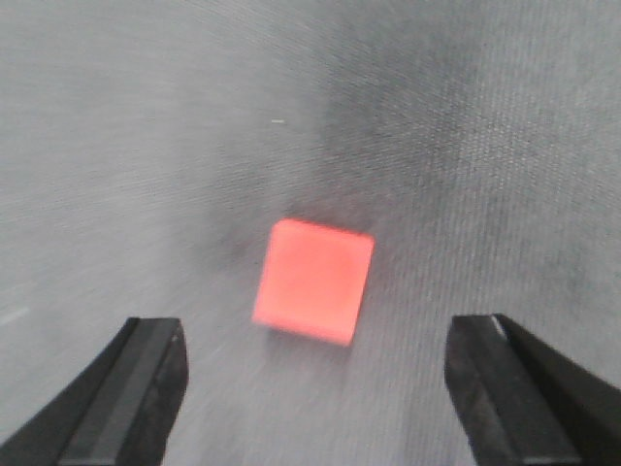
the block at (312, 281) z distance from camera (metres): 0.161
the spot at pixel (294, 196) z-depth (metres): 0.188
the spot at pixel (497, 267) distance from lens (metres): 0.183
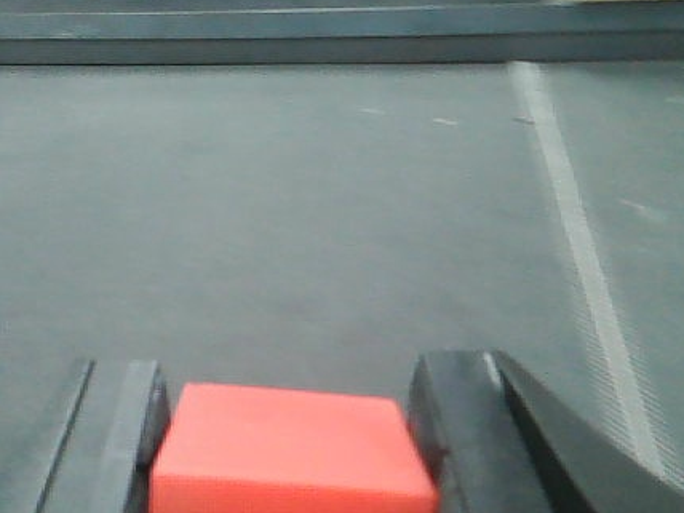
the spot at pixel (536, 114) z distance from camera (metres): 0.912
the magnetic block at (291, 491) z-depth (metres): 0.095
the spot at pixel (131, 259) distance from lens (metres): 0.684
